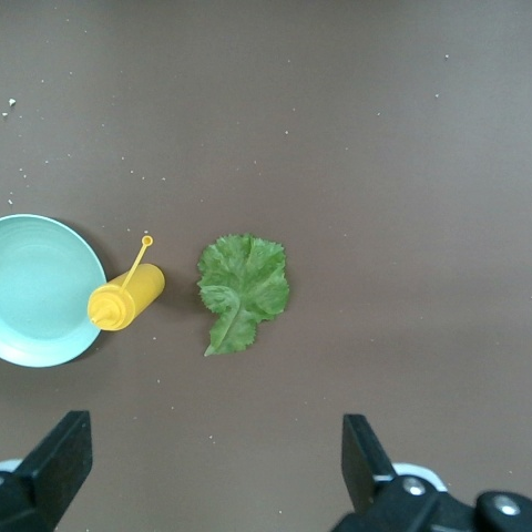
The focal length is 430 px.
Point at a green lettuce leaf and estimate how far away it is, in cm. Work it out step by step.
Position in the image: (244, 288)
Opposite edges: (238, 235), (248, 344)
Size in the image = √((248 − 238)² + (344 − 235)²) = 109 px
True size ≈ 14.3 cm
Depth = focal length × true size / size in the image = 430 × 14.3 / 109 = 56.4 cm
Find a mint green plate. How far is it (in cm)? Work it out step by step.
Position in the image: (28, 274)
Opposite edges: (19, 364), (38, 216)
Size in the image = √((38 − 19)² + (364 − 216)²) = 149 px
True size ≈ 19.5 cm
Depth = focal length × true size / size in the image = 430 × 19.5 / 149 = 56.3 cm
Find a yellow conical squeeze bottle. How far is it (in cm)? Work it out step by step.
Position in the image: (119, 299)
Opposite edges: (119, 277), (148, 304)
Size in the image = √((148 − 119)² + (304 − 277)²) = 40 px
True size ≈ 4.2 cm
Depth = focal length × true size / size in the image = 430 × 4.2 / 40 = 45.1 cm
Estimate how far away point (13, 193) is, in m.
0.546
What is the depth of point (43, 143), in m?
0.535
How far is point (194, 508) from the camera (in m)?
0.613
